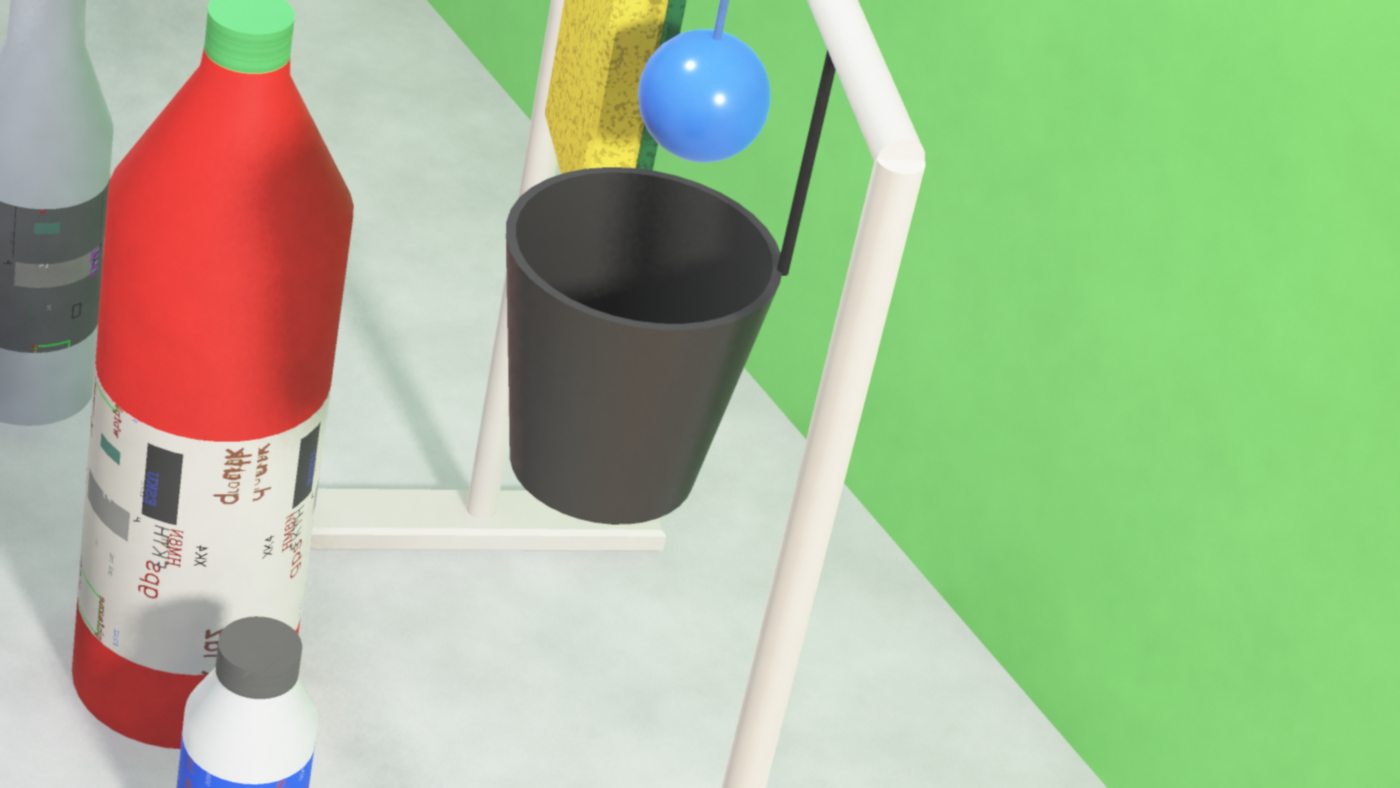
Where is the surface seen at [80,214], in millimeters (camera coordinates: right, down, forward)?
(-259, -75, 1350)

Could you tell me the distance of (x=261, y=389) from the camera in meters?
1.165

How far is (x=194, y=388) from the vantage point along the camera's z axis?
115.9 centimetres

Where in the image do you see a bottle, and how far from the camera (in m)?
[208, 376], 1.156 m

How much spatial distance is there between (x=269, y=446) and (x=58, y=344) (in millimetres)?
236

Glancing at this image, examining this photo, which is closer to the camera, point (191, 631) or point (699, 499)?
point (191, 631)

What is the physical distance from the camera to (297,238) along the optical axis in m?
1.136

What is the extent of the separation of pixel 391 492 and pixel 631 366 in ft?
1.580

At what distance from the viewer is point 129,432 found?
1182 millimetres

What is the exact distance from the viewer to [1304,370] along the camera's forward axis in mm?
1185

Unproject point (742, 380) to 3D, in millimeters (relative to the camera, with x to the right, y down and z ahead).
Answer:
(20, -6, 1524)

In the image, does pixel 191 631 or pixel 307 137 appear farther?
pixel 191 631

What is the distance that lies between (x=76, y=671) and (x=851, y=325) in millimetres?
511

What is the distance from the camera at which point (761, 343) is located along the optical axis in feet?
4.970

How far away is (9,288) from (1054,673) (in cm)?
47.0

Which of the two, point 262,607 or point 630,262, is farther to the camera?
point 262,607

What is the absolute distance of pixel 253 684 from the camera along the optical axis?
1145 mm

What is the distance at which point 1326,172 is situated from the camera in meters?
1.155
